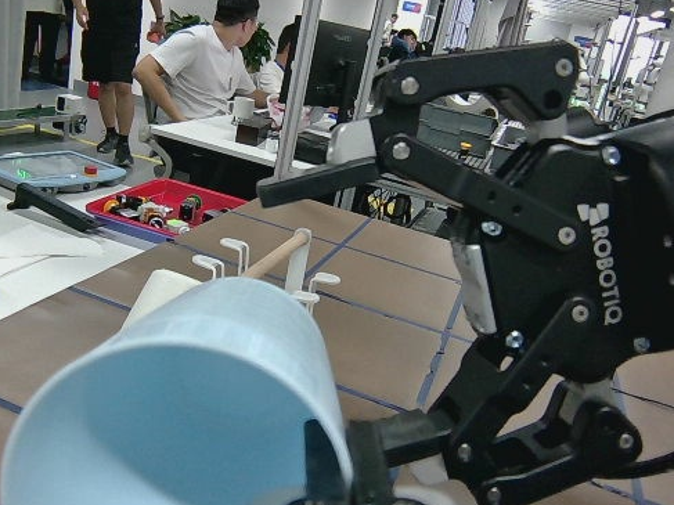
The difference in camera distance, the spot at (211, 170) minus the spot at (343, 469), is 215.9 centimeters.
Relative to the camera, the spot at (140, 321) sits at a depth of 16.3 centimeters.
The distance from the camera to the spot at (208, 194) is 149.3 centimeters.
Seen from the camera, of the spot at (523, 97) and the spot at (60, 479) the further one is the spot at (523, 97).
The range from the camera to the spot at (637, 244) is 20.4 centimeters.
The real-world distance between the spot at (140, 321) and the spot at (208, 194) is approximately 136.2 centimeters.
